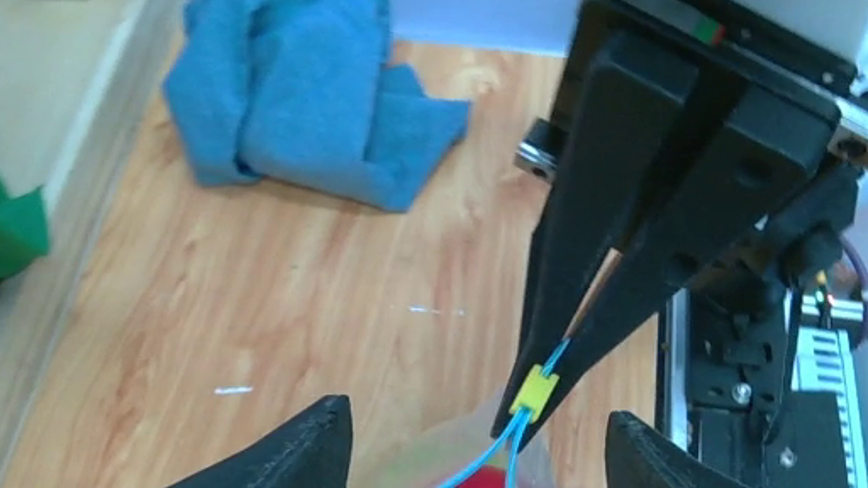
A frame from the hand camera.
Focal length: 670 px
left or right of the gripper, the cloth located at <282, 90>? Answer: Left.
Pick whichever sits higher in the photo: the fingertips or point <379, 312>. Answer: Point <379, 312>.
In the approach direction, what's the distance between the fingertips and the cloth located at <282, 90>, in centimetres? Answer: 38.5 centimetres.
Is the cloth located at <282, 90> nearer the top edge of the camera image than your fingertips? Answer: Yes.
